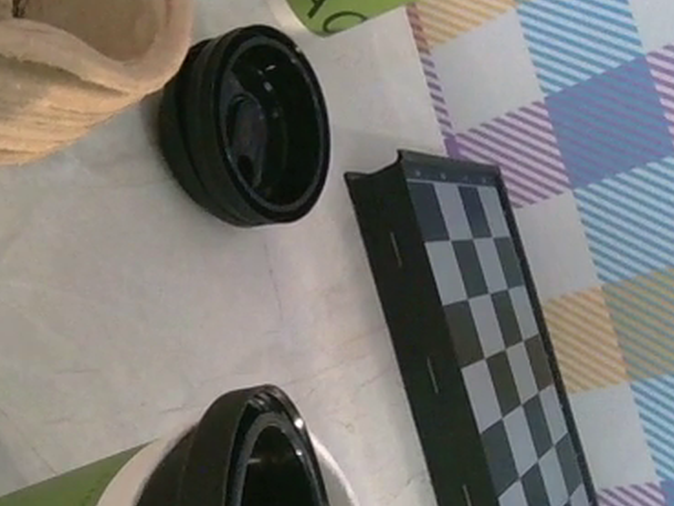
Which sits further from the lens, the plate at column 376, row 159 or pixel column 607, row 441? no plate in this image
Between pixel column 660, row 207 and pixel column 143, row 258, which is nearer the lens? pixel column 143, row 258
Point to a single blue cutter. not in frame
